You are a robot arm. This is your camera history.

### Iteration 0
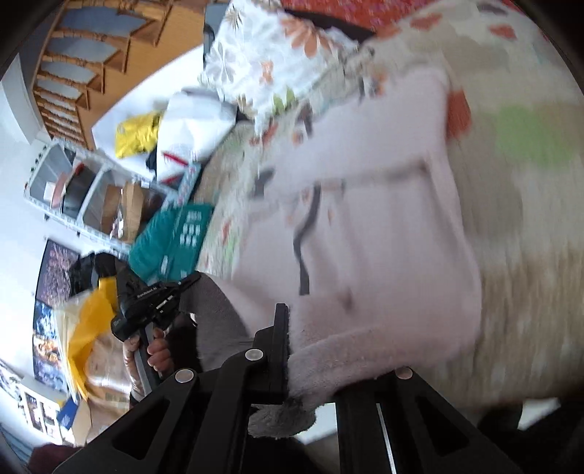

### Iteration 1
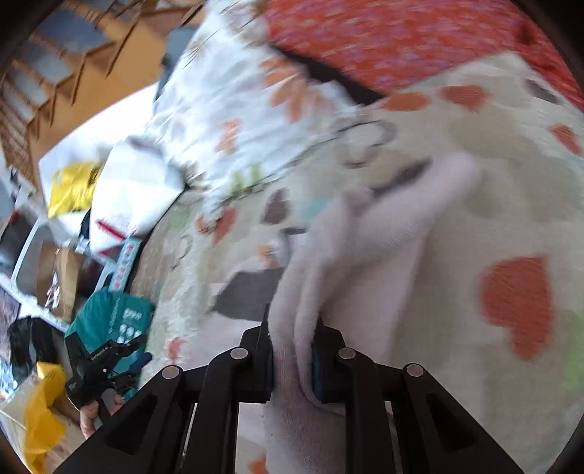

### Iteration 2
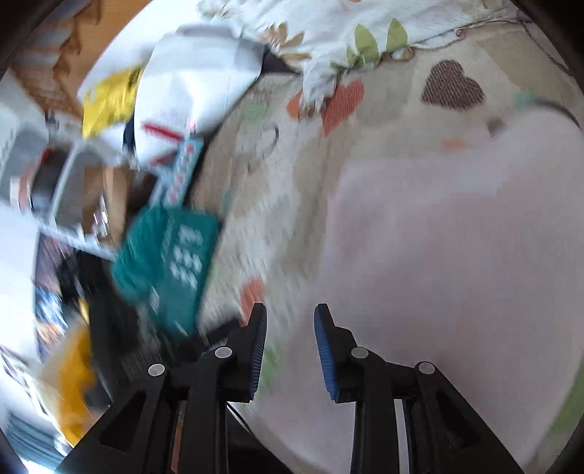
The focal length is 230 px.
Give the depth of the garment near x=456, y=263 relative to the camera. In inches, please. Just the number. 4.5
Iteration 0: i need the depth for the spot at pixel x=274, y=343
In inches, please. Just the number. 3.5
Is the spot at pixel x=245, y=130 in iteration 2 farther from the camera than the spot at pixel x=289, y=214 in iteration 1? yes
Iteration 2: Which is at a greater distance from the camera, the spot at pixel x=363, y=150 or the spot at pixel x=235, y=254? spot at pixel x=235, y=254
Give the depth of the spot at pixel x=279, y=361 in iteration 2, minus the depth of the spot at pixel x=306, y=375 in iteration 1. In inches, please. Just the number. 5.8
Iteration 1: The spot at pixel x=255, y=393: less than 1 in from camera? no
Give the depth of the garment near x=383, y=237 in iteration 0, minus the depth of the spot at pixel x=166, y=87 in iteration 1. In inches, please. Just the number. -7.3
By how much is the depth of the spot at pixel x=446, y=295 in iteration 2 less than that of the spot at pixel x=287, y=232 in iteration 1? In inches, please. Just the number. 8.8
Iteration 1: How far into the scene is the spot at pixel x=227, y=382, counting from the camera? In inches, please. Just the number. 2.5
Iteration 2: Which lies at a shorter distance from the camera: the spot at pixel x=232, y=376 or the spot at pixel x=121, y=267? spot at pixel x=232, y=376
